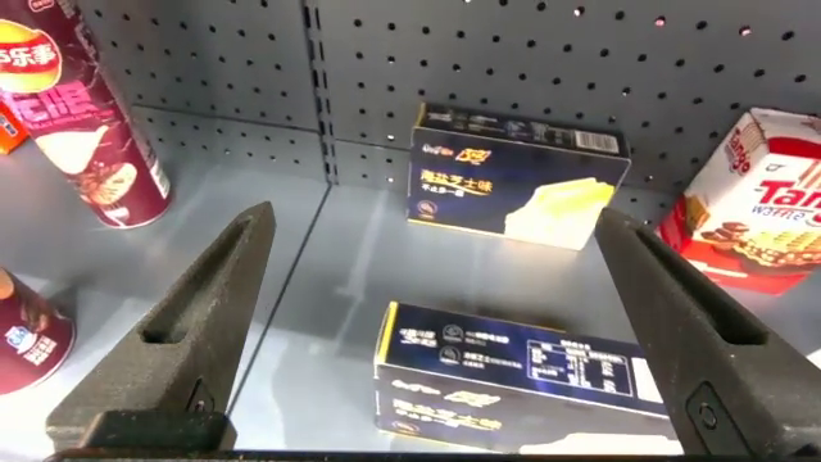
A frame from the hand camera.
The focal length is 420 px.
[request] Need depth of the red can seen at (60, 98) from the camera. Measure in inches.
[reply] roughly 11.2 inches
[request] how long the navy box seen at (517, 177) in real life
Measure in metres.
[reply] roughly 0.156 metres
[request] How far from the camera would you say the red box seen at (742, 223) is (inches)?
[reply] roughly 12.0 inches
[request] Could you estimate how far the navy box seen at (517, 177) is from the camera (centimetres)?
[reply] roughly 32.4 centimetres
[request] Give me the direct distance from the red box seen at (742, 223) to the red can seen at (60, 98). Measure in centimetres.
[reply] roughly 49.1 centimetres
